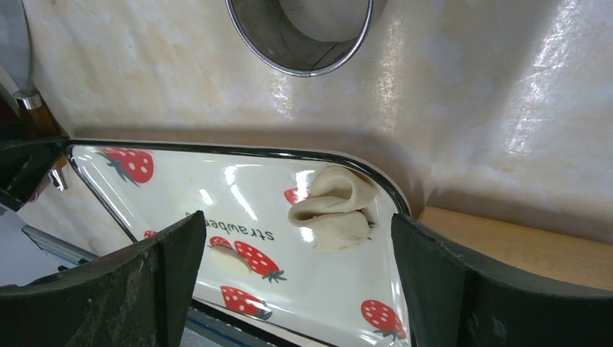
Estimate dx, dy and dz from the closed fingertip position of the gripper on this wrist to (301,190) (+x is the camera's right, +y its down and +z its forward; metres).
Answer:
(0.000, -0.010, 0.078)

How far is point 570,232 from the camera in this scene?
16.1 cm

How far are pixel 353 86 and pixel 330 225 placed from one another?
0.097 metres

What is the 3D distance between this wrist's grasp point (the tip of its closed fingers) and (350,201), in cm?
5.0

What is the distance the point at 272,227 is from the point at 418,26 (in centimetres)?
19.4

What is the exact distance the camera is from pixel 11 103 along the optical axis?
1.123 ft

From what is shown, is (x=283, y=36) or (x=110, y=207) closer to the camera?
(x=283, y=36)

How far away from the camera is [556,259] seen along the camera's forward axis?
146 millimetres

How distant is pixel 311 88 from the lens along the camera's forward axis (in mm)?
174

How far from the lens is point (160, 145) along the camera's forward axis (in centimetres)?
24.2

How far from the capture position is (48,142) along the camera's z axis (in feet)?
1.018

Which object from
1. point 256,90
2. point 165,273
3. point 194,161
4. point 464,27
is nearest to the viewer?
point 165,273

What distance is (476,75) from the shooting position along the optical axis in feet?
0.441

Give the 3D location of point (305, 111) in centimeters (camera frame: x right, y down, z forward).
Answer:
(-0.1, -3.8, 18.5)

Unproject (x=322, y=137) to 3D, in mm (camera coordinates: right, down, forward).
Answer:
(9, -23, 191)

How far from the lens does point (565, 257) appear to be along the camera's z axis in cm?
14.5

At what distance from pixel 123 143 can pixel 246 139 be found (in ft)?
0.395

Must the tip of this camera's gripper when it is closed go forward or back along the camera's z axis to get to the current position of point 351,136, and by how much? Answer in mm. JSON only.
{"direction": "forward", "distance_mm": 33}

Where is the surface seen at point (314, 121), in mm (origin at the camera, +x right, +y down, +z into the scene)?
(5, -32, 186)

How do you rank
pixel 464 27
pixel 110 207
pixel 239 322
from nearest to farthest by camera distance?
pixel 464 27
pixel 110 207
pixel 239 322

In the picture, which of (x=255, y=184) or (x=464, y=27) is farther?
(x=255, y=184)

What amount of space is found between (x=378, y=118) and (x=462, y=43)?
0.173 feet

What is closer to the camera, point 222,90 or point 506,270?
point 506,270

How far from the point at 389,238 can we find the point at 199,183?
0.169 meters

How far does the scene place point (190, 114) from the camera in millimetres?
229

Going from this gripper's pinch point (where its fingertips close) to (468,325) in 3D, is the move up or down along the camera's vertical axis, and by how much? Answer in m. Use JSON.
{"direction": "down", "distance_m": 0.018}

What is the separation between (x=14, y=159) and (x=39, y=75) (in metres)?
0.081
